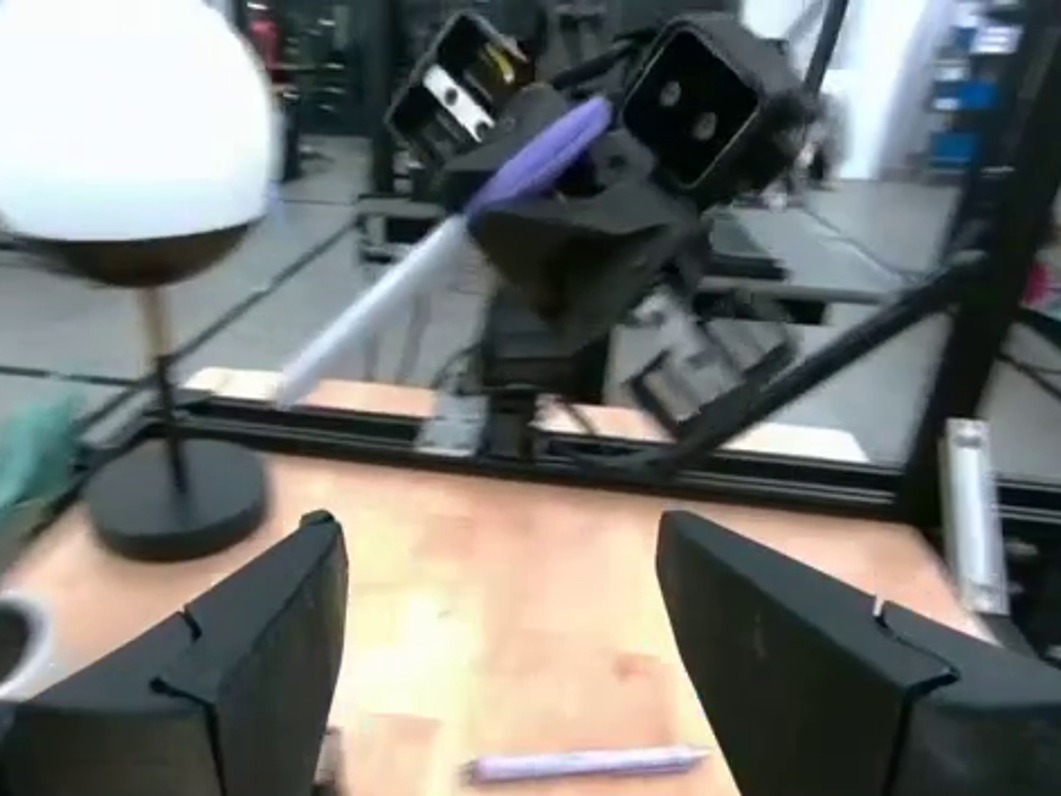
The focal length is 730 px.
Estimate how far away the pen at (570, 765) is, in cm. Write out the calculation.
Real size: about 13.6 cm
Edges: (466, 771), (701, 758)
Size in pixels = sqrt((701 - 466)^2 + (771 - 758)^2) = 235 px
Distance = focal length * real size / size in pixels = 730 * 13.6 / 235 = 42.2 cm
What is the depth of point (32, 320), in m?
3.456
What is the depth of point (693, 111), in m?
0.265
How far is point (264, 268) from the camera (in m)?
4.186
